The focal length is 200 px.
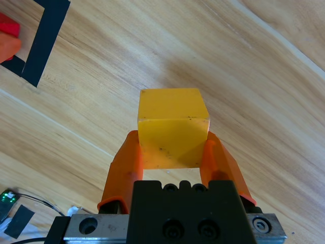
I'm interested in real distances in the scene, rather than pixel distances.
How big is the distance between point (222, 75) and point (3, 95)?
0.839 feet

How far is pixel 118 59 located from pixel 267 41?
0.148 metres

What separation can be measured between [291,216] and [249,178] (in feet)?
0.310

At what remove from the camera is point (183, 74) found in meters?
0.208

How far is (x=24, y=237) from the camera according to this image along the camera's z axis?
348mm

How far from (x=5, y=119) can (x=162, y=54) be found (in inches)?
8.49

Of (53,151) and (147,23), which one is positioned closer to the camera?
(147,23)

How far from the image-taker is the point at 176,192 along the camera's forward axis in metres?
0.076

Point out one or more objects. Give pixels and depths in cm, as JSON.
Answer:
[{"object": "yellow cube", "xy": [172, 132], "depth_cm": 12.1}]

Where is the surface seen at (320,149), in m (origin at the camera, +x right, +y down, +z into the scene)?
(0.186, 0.027, 0.231)

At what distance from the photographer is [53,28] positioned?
7.88 inches

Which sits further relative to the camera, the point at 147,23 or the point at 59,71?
the point at 59,71

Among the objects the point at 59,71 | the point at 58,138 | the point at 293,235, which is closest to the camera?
the point at 59,71

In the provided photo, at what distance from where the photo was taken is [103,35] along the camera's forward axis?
19.9cm

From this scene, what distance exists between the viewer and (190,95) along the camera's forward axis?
133mm

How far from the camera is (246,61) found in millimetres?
198

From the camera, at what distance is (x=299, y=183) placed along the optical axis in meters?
0.254

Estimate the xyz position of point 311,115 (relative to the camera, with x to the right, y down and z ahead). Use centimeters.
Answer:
(16.3, -1.2, 21.5)
